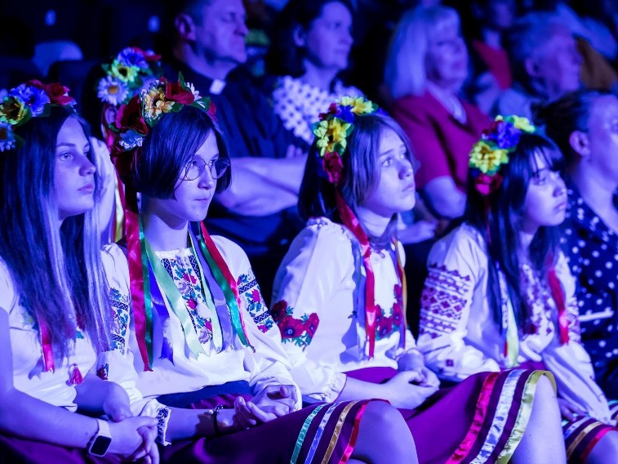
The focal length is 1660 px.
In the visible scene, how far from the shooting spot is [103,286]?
138 inches

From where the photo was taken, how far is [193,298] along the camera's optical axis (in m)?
3.81

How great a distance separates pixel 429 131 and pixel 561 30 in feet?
6.08

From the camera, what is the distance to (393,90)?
7.11 m

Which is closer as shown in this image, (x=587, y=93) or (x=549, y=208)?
(x=549, y=208)

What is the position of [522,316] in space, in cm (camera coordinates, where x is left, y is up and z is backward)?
(-64, -25, -499)

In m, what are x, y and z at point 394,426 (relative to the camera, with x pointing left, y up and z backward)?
(-0.17, -0.39, -3.37)

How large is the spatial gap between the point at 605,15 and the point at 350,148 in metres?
5.81

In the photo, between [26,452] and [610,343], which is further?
[610,343]

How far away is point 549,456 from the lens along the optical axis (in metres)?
3.98

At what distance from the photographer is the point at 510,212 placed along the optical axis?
5.09 meters

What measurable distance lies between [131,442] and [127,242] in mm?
605

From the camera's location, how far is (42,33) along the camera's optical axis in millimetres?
5965

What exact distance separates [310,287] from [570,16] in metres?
5.69

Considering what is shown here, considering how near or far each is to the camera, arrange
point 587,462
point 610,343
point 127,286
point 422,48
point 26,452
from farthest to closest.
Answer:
1. point 422,48
2. point 610,343
3. point 587,462
4. point 127,286
5. point 26,452

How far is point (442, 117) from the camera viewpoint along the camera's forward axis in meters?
6.99

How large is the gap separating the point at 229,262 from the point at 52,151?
76cm

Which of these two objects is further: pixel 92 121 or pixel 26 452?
pixel 92 121

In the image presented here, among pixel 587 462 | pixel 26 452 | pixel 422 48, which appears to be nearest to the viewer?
pixel 26 452

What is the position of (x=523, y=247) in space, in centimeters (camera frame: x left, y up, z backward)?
(-67, -5, -519)

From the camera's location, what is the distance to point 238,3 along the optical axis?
20.8 ft

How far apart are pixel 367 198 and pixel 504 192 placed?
675 millimetres

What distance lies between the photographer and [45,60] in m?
5.94
